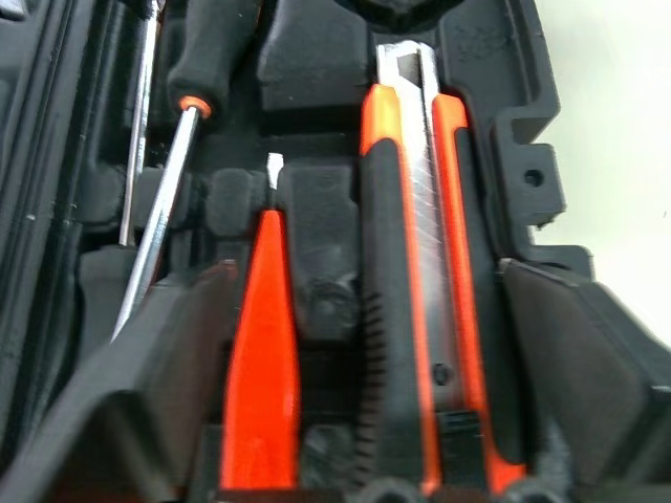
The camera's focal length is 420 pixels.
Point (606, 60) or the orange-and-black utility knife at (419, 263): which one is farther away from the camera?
Point (606, 60), by depth.
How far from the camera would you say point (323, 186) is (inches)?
It's roughly 4.5in from the lens.
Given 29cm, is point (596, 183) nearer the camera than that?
yes
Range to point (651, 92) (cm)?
The depth is 13.6cm.
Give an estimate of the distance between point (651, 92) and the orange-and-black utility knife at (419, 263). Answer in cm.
Around 10.5cm, point to point.
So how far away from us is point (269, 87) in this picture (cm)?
Somewhere near 12.4cm.
